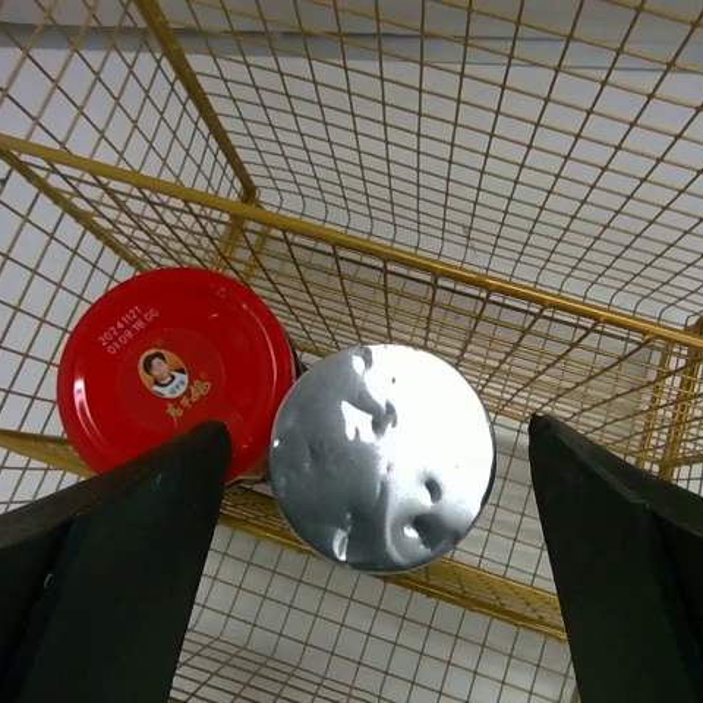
How much jaw opening does the silver-lidded can require? (Unit: mm) No need to be exact. Reply in plain English.
Answer:
That'd be about 54 millimetres.
